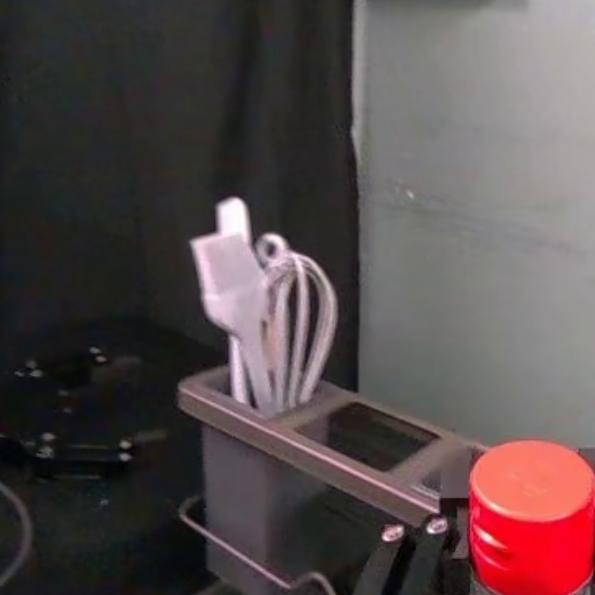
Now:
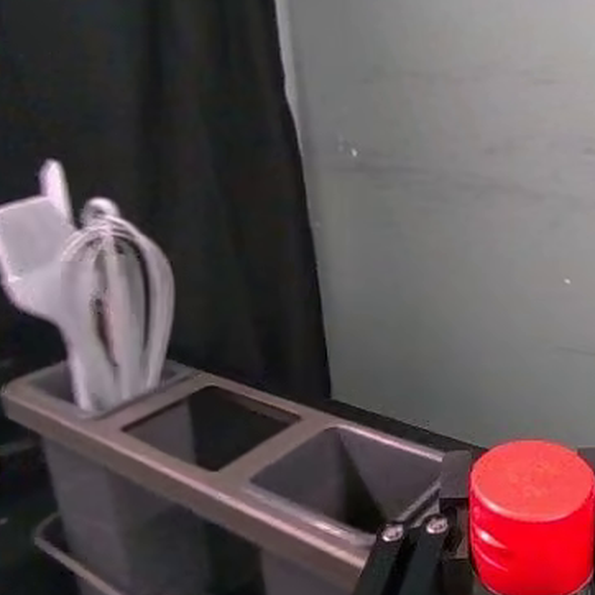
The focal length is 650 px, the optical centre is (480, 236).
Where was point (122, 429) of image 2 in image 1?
[296, 431]
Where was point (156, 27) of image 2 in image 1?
[248, 63]
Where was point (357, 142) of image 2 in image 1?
[414, 185]
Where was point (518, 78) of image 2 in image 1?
[576, 146]
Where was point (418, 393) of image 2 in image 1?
[443, 426]
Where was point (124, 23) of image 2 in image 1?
[221, 57]
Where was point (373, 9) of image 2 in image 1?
[447, 67]
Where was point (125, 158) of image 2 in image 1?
[204, 178]
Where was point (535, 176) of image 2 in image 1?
[581, 236]
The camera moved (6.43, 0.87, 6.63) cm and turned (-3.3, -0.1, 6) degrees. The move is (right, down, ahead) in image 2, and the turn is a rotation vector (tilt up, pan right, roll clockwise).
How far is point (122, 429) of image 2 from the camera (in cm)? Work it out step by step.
Same point in image 1: (296, 431)
Lens distortion: small
Corrected for the turn = (296, 431) rotated by (3.3, 0.1, -6) degrees = (319, 408)
Shift in x = 319 − 122 = 197 px
Pixels from centre = 319 − 480 = -161 px
Depth = (focal length × move right − pixels from centre × move ahead) / shift = (650 × 6.43 − (-161) × 6.63) / 197 = (4179.5 − (-1067.43)) / 197 = 5246.93 / 197 = 26.6 cm
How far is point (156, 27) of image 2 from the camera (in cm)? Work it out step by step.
Same point in image 1: (248, 63)
Lens distortion: small
Corrected for the turn = (248, 63) rotated by (3.3, 0.1, -6) degrees = (227, 48)
Shift in x = 227 − 156 = 71 px
Pixels from centre = 227 − 480 = -253 px
Depth = (focal length × move right − pixels from centre × move ahead) / shift = (650 × 6.43 − (-253) × 6.63) / 71 = (4179.5 − (-1677.39)) / 71 = 5856.89 / 71 = 82.5 cm
